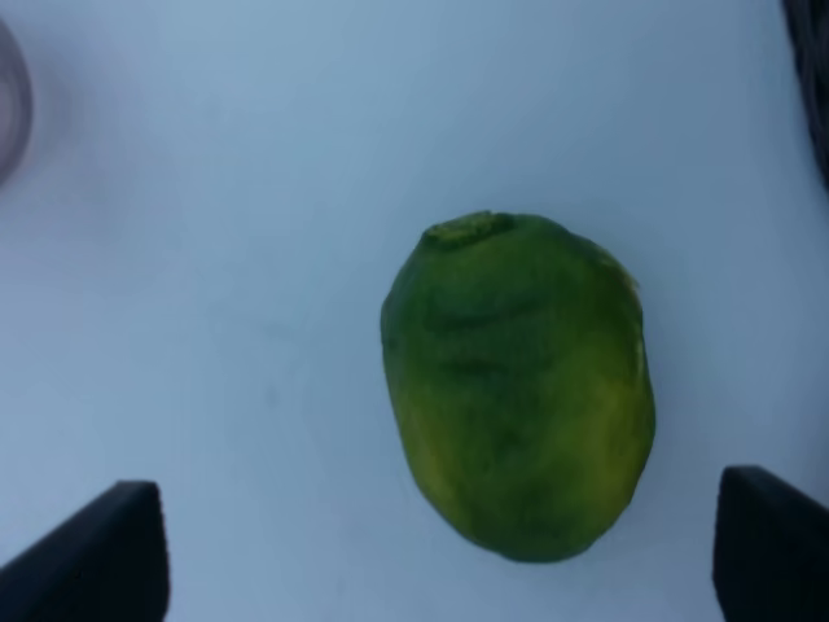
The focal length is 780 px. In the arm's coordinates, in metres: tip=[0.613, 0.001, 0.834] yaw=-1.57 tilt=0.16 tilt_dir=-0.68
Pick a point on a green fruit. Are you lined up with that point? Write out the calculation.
Green fruit: at (517, 389)
Going straight down, the gripper lands at: (398, 349)
Offset right in the picture ≈ 0.028 m
Offset up in the picture ≈ -0.007 m
Picture right, in the arm's axes = (cos(yaw), sin(yaw)) = (cos(-1.57), sin(-1.57)) = (0.001, -1.000)
Picture up, in the arm's axes = (-sin(yaw), cos(yaw)) = (1.000, 0.001)
Move = offset right * picture right + offset up * picture up = 0.028 * (0.001, -1.000) + (-0.007) * (1.000, 0.001) = (-0.007, -0.028) m
Target = tip + move = (0.613, 0.001) + (-0.007, -0.028) = (0.606, -0.027) m
Distance to move = sqrt((-0.007)^2 + (-0.028)^2) = 0.029 m
Lined up (within 0.02 m)? 0.029 >= 0.02, so no
